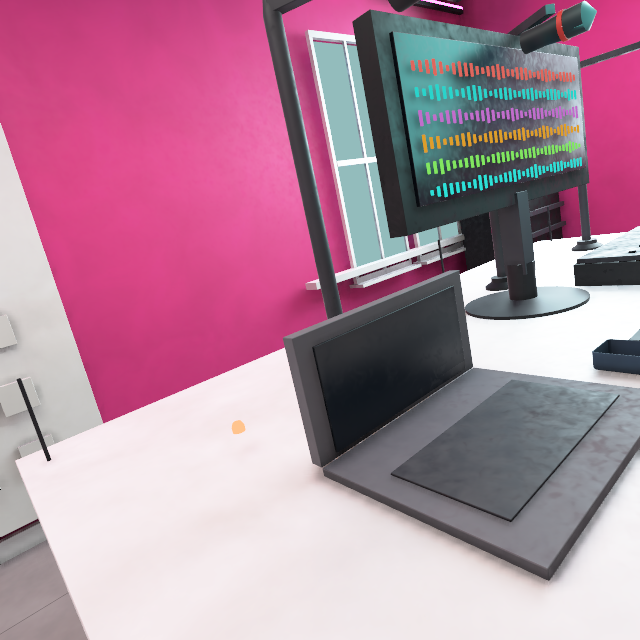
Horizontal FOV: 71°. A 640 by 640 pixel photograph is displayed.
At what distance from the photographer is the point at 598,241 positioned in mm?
2719

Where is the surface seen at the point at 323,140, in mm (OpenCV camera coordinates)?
(26, -1320, 3301)

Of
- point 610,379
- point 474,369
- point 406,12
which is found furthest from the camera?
point 406,12

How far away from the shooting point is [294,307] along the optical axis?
3181 millimetres

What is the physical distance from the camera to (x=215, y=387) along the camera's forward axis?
1.53 m

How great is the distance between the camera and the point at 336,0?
3336 millimetres

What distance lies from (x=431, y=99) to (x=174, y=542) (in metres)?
1.26

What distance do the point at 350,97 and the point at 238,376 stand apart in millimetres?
2615

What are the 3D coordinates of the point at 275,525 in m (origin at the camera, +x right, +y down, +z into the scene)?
(-0.074, 0.343, 0.749)

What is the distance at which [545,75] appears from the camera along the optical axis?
5.514ft

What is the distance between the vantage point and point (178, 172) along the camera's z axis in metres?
2.62

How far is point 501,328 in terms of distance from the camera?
1.50 meters

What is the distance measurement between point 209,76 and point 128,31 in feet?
1.57

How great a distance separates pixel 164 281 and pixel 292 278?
0.91 m

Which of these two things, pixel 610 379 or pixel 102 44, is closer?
pixel 610 379

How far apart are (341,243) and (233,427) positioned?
259.7 centimetres

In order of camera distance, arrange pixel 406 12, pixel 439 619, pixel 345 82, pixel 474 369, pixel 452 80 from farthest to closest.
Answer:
pixel 406 12 > pixel 345 82 > pixel 452 80 > pixel 474 369 > pixel 439 619

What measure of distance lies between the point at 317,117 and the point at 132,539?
310.2cm

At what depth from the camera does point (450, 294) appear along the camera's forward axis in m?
1.10

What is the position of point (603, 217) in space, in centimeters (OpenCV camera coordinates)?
(247.4, -89.4, 391.5)

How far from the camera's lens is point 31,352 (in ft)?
6.91

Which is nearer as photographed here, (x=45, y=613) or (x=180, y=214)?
(x=45, y=613)
